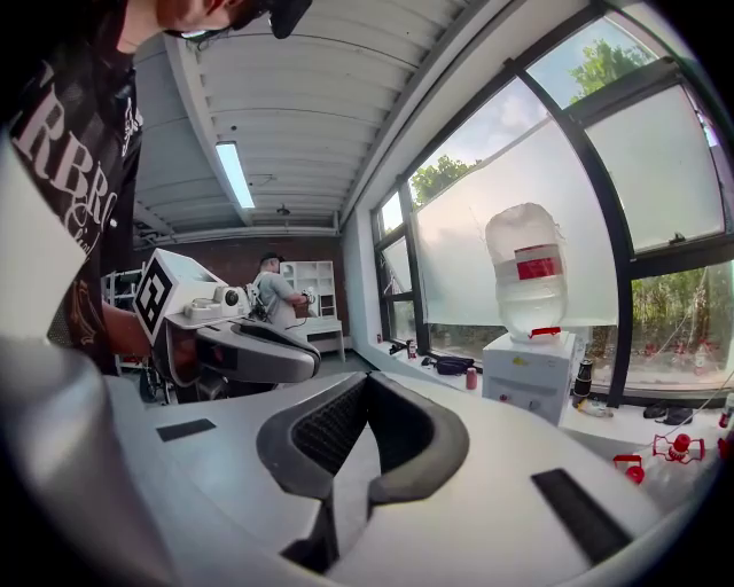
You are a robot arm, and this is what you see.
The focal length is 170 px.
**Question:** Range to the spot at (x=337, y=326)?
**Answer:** approx. 10.1ft

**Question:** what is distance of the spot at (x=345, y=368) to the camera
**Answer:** approx. 8.4ft

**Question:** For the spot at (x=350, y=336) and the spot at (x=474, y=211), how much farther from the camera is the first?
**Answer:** approx. 7.4ft

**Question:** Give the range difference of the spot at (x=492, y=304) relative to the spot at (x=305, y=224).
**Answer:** approx. -7.5ft

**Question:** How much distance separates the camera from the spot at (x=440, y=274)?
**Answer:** approx. 5.4ft

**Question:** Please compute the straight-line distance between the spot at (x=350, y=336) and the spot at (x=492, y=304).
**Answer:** approx. 9.1ft

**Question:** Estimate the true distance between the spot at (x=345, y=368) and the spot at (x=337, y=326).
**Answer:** approx. 2.6ft

